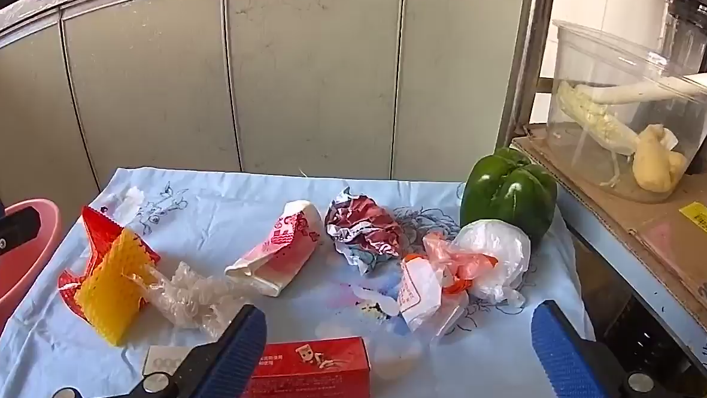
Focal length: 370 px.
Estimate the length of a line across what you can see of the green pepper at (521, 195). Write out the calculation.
Physical size ~ 7.7 cm
Edge pixels: (467, 182), (555, 204)
Size in the image = sqrt((555 - 467)**2 + (204 - 182)**2) = 91 px
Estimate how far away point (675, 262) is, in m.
0.268
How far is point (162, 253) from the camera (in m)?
0.290
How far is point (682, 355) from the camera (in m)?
0.465
